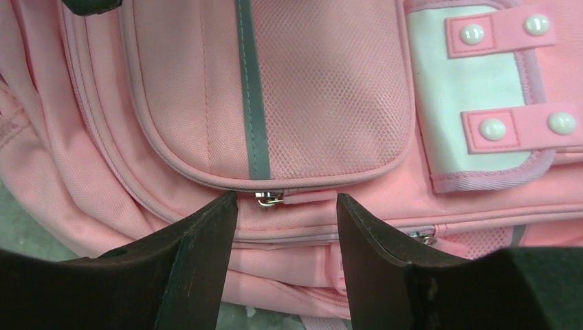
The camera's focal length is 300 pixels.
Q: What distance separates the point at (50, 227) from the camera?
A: 5.3 in
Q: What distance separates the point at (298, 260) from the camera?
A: 6.8 in
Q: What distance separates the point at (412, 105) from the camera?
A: 6.4 in
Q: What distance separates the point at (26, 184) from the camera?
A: 5.0 in
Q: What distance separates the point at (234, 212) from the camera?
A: 5.7 in
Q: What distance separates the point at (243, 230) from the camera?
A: 6.0 in
